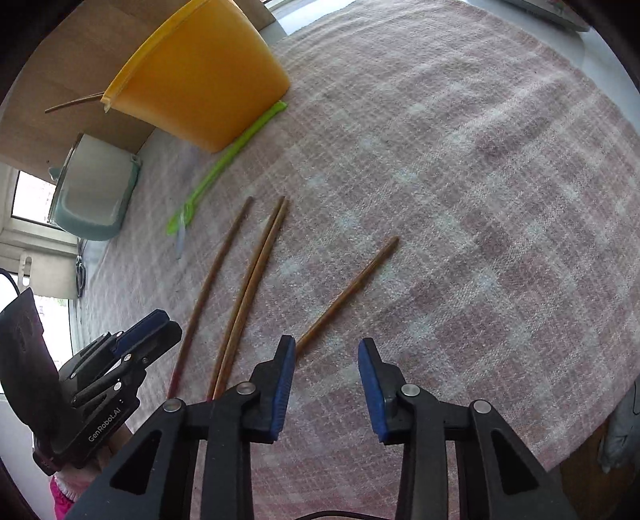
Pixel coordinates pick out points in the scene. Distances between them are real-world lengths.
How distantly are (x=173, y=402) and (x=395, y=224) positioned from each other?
0.468 feet

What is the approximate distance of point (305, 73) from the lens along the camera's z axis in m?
0.19

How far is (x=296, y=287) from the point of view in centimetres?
16.2

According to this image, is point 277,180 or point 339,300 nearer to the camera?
point 339,300

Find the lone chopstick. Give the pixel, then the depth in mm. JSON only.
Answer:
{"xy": [352, 288], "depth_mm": 146}

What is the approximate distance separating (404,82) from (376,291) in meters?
0.17

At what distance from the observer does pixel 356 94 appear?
0.537 ft

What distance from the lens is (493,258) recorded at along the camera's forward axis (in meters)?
0.12

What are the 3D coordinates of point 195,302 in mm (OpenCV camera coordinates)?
(-115, 22, 201)

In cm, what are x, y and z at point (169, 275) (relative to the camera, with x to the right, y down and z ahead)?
(-16.1, -0.4, 22.3)

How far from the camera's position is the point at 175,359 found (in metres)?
0.21

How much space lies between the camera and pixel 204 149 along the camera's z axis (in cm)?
21.1

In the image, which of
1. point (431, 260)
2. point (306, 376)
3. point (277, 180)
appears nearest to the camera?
point (431, 260)

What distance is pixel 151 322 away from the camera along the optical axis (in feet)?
0.51

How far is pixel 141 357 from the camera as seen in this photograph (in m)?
0.13

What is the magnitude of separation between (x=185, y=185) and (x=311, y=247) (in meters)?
0.19

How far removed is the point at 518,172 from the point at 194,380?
1.007 feet

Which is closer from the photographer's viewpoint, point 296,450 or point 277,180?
point 296,450
